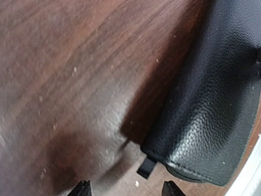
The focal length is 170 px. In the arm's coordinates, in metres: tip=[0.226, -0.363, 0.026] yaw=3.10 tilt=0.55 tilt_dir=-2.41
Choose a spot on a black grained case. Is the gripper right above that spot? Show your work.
Black grained case: at (215, 103)
Going straight down, the gripper lands at: (116, 176)
Error right in the picture ~ 0.057 m
Error up in the picture ~ 0.052 m
Picture right, in the arm's axes = (cos(yaw), sin(yaw)) = (cos(3.10), sin(3.10)) = (-0.999, 0.042)
Picture up, in the arm's axes = (-sin(yaw), cos(yaw)) = (-0.042, -0.999)
Move = error right * picture right + error up * picture up = 0.057 * (-0.999, 0.042) + 0.052 * (-0.042, -0.999) = (-0.059, -0.050) m
Goal = tip + move = (0.226, -0.363) + (-0.059, -0.050) = (0.167, -0.413) m
Distance to move = sqrt((-0.059)**2 + (-0.050)**2) = 0.077 m
Lined up (within 0.02 m)? 0.077 >= 0.02, so no
